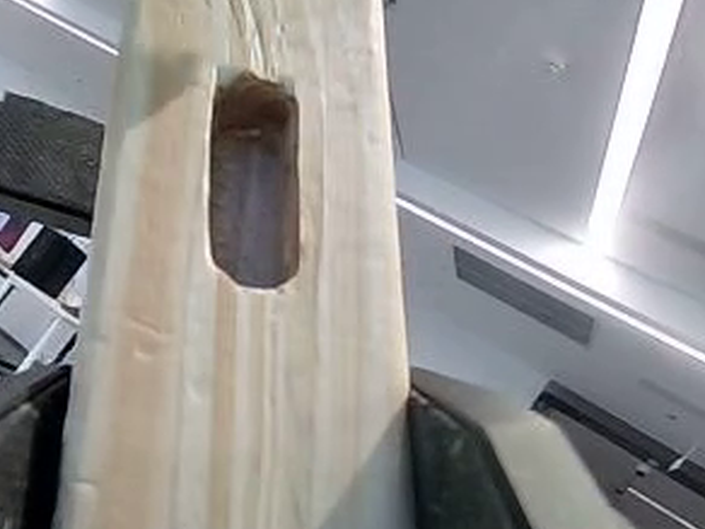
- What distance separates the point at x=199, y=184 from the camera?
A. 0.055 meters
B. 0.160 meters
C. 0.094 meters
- C
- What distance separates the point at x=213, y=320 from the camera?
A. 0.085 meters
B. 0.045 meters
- A
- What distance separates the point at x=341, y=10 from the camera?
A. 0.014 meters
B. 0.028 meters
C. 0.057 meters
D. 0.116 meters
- D
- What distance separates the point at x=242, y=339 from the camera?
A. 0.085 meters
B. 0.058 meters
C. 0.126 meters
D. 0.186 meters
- A
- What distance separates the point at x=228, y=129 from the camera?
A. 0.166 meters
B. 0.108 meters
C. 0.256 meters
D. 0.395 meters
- B
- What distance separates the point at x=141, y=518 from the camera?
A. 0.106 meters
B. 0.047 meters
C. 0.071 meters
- C
